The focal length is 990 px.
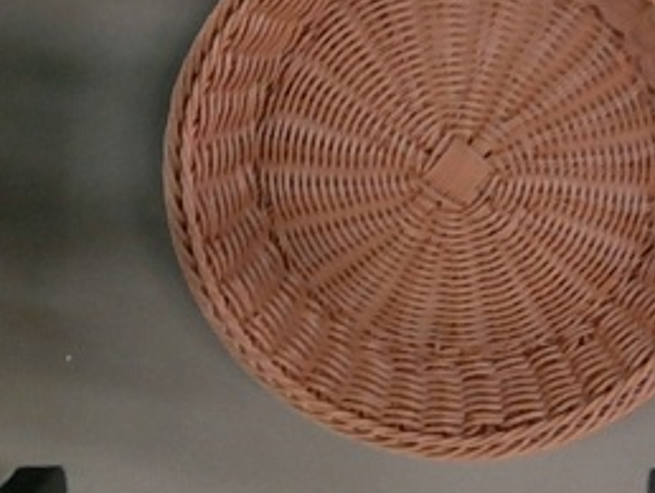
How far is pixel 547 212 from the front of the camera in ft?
1.684

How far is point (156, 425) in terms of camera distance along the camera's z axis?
61.5 cm

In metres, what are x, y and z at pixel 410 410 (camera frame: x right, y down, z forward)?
(0.045, 0.087, 0.536)

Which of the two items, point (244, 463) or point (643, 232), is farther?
point (244, 463)

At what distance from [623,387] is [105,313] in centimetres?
29.9

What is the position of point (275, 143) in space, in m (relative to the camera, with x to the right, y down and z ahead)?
(-0.027, -0.056, 0.533)

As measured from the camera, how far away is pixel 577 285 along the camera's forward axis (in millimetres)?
525

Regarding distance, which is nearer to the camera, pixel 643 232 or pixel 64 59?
pixel 643 232

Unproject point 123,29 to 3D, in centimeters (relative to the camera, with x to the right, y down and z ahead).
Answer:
(-11.0, -11.8, 54.2)

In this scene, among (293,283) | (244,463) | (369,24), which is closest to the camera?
(369,24)

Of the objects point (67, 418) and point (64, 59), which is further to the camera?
point (67, 418)

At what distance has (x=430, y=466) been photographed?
592mm

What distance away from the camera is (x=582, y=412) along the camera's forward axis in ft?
1.651

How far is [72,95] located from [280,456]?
242 mm

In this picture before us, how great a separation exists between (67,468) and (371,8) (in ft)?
1.119

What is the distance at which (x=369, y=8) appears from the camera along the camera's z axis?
0.500m

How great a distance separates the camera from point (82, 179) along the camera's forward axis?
57.3 centimetres

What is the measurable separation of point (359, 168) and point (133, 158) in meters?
0.131

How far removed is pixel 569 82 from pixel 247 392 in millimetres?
262

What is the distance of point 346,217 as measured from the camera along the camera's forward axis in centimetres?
53.7

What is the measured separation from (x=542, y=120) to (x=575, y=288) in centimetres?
9.5

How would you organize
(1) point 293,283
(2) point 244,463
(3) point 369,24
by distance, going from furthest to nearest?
(2) point 244,463, (1) point 293,283, (3) point 369,24

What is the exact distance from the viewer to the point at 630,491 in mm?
576
